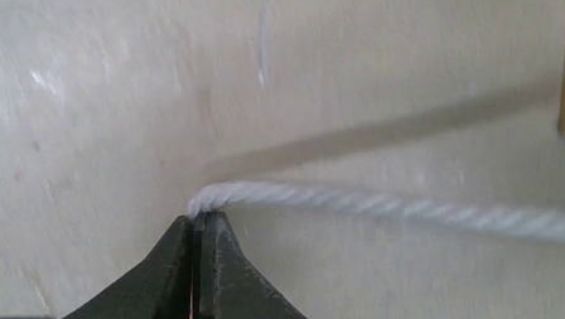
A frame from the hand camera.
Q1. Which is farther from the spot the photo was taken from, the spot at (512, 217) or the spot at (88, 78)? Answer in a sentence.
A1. The spot at (512, 217) is further.

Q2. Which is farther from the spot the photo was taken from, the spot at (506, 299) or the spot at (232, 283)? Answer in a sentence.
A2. The spot at (506, 299) is further.

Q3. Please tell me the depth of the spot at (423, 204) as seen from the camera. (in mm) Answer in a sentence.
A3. The camera is 157 millimeters from the spot at (423, 204).

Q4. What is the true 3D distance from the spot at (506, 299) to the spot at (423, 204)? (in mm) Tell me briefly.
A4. Roughly 40 millimeters in a straight line.

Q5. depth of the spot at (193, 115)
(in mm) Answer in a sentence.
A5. Its depth is about 143 millimeters.

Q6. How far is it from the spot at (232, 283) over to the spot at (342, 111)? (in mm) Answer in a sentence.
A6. I'd say 68 millimeters.

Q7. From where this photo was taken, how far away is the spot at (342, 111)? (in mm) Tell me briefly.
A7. Estimated at 147 millimeters.

